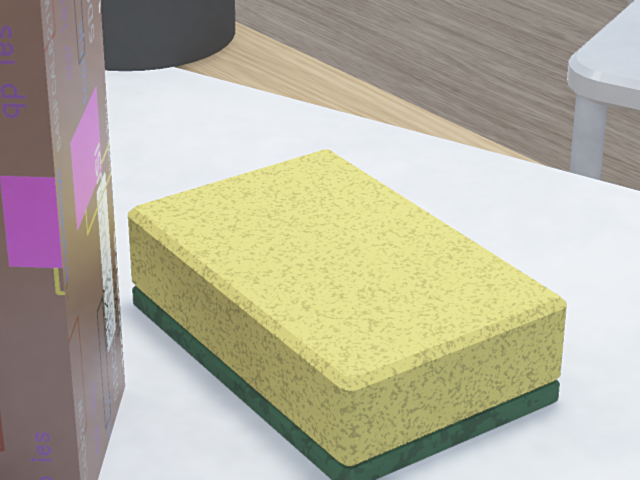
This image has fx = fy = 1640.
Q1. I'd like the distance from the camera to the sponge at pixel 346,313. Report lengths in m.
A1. 0.389

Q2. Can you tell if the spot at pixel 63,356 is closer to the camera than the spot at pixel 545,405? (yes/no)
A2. yes

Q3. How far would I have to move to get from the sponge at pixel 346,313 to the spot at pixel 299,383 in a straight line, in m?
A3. 0.021

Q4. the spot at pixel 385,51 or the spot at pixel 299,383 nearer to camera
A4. spot at pixel 299,383

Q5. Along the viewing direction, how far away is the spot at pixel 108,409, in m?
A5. 0.392

